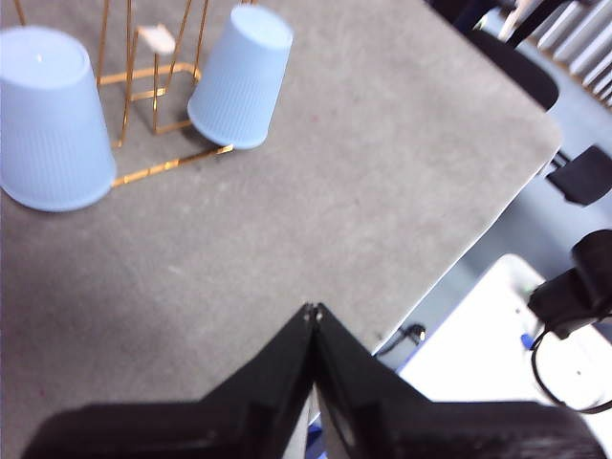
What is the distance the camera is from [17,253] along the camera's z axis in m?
0.34

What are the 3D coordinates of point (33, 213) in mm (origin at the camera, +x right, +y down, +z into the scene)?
(-233, -14, 365)

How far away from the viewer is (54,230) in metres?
0.36

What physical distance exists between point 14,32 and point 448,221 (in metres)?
0.46

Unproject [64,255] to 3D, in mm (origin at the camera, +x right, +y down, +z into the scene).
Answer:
(-203, 21, 356)

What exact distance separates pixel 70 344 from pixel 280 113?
1.135 feet

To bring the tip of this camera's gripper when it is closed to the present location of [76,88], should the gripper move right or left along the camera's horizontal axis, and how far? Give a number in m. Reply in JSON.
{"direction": "left", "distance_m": 0.147}

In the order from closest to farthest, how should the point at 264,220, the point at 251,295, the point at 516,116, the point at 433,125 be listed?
the point at 251,295, the point at 264,220, the point at 433,125, the point at 516,116

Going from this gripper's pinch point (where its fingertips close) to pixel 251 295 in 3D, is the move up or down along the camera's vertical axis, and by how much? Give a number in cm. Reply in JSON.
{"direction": "down", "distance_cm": 3.3}

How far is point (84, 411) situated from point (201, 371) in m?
0.31

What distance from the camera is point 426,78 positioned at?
0.71m

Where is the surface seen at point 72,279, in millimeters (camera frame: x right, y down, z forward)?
(-192, 40, 348)

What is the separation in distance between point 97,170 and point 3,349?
14.3 cm

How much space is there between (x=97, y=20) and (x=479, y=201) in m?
0.53

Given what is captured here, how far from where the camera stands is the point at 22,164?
298mm

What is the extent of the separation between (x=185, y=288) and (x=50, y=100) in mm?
178

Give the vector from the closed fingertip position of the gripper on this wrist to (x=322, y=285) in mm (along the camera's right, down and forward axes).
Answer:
(10, 28, 296)

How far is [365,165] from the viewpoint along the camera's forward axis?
54.5cm

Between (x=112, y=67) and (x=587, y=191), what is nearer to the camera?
(x=112, y=67)

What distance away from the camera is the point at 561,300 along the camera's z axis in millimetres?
486

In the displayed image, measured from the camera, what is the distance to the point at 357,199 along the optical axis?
20.01 inches

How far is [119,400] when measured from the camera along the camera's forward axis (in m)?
0.32

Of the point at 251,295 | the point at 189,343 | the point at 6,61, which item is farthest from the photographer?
the point at 251,295

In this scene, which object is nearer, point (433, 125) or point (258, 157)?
point (258, 157)

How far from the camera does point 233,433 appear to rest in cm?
5.2

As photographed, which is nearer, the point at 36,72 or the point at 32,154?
the point at 36,72

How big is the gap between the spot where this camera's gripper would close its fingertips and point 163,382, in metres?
0.25
